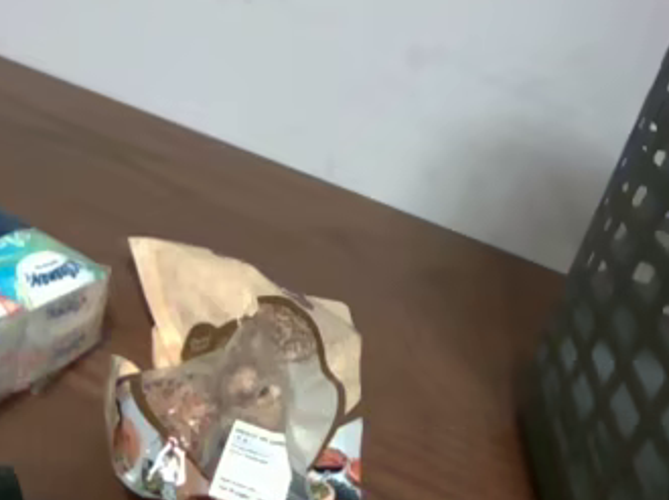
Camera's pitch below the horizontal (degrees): 28
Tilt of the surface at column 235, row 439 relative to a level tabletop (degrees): 15
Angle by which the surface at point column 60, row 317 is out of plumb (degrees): 3
